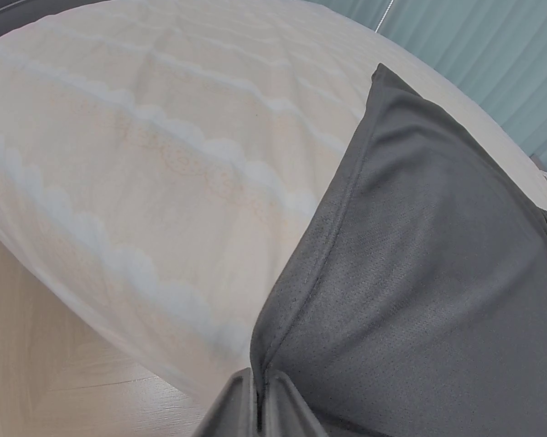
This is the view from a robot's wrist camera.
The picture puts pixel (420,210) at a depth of 14.9 centimetres.
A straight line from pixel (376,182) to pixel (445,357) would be 11.6 centimetres long.
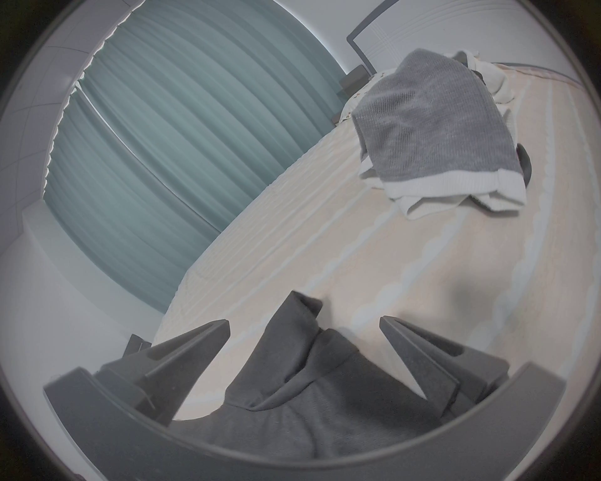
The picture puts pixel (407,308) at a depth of 10.9 centimetres.
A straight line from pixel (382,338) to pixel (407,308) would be 3.1 centimetres long.
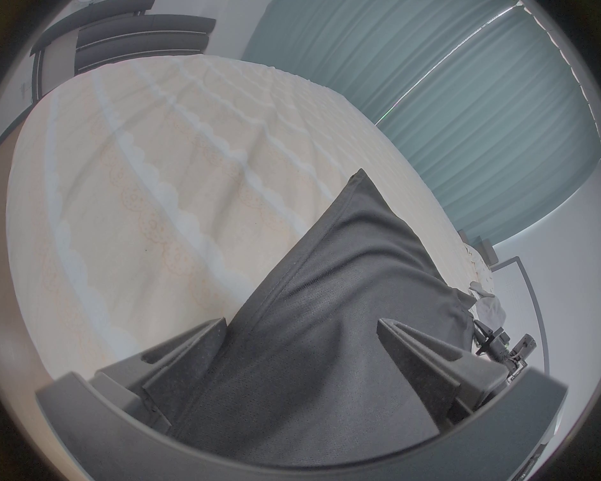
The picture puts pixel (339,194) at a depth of 20.7 centimetres.
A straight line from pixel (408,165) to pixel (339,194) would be 99.1 centimetres long.
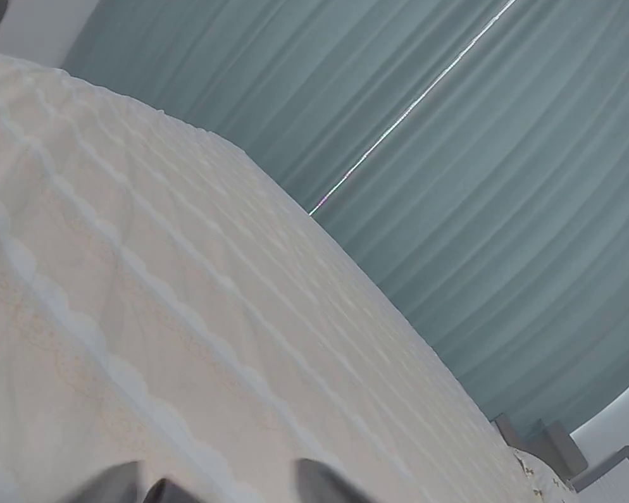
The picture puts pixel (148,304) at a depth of 17.7 centimetres.
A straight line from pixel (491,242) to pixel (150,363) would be 148.8 centimetres long.
